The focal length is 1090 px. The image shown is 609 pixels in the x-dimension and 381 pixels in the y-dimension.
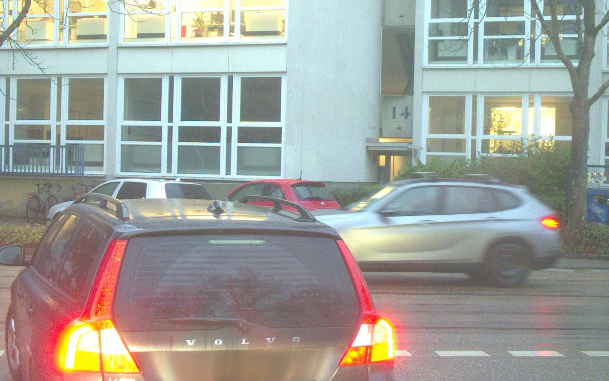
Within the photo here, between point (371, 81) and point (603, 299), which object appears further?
point (371, 81)

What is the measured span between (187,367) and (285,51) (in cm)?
2483

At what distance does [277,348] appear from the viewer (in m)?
5.11

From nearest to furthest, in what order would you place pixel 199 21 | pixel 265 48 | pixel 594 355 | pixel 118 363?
pixel 118 363 < pixel 594 355 < pixel 265 48 < pixel 199 21

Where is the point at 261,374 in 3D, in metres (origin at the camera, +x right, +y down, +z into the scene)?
(-0.19, 0.87, 5.05)

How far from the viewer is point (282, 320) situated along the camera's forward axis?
5050mm

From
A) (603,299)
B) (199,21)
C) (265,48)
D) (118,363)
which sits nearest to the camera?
(118,363)

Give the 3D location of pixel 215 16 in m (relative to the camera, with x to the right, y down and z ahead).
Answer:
(-2.84, -5.51, 35.39)

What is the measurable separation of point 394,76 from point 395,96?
3.83 metres

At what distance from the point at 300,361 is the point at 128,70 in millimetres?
26858

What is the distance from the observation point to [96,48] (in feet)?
104

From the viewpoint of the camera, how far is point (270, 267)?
5.12 metres

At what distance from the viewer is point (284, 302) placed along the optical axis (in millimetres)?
5148

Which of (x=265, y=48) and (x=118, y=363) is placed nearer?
(x=118, y=363)

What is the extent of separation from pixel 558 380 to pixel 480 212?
668cm

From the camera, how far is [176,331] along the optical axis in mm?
4941

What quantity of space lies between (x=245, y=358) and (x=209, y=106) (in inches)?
1241

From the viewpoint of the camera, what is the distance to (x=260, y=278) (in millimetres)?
5129

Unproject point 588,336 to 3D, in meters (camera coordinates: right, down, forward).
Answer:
(2.92, 1.52, 11.08)

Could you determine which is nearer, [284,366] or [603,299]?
[284,366]

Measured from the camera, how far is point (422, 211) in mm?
15165

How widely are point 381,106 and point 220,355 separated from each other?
31.1 metres

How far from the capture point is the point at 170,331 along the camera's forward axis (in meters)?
4.98
